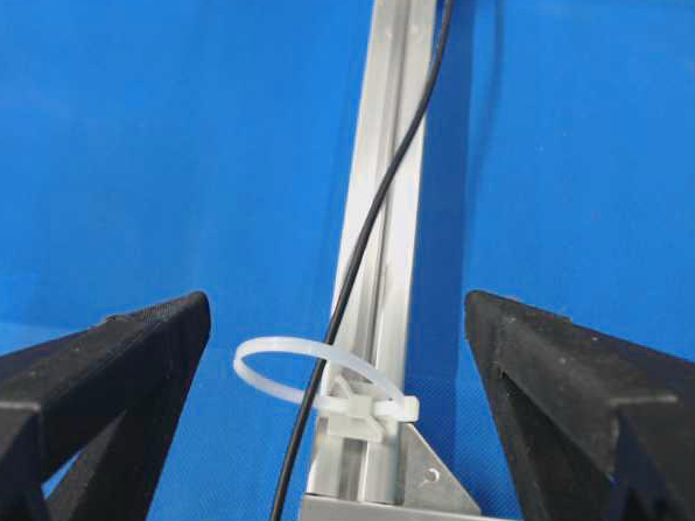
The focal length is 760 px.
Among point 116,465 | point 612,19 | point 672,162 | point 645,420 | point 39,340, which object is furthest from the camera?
point 612,19

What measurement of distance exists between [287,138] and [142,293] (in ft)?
0.33

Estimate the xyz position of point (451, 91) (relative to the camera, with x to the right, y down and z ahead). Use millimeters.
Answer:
(51, -83, 376)

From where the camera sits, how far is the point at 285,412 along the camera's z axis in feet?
0.96

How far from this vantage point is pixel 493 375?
5.52 inches

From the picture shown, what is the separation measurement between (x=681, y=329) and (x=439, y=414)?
109mm

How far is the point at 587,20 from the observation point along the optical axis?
40.2cm

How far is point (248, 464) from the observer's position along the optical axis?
0.28 metres

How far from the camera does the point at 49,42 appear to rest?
15.27 inches

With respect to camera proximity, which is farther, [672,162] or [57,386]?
[672,162]

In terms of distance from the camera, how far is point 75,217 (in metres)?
0.34

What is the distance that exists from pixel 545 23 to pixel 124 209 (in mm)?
235

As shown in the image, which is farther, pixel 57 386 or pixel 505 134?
pixel 505 134

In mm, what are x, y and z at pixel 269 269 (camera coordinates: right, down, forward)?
(-33, 4, 324)

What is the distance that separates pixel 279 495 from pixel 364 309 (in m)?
0.07

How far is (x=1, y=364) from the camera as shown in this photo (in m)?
0.10

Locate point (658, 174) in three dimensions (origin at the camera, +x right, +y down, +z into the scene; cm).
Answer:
(14.4, -4.0, 35.3)

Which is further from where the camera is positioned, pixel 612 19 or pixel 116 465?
pixel 612 19

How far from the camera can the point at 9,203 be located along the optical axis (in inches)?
13.31

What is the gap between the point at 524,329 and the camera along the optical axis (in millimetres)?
120

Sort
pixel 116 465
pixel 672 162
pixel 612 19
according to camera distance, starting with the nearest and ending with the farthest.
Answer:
1. pixel 116 465
2. pixel 672 162
3. pixel 612 19

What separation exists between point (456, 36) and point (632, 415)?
1.111 feet

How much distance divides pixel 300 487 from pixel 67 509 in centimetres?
18.2
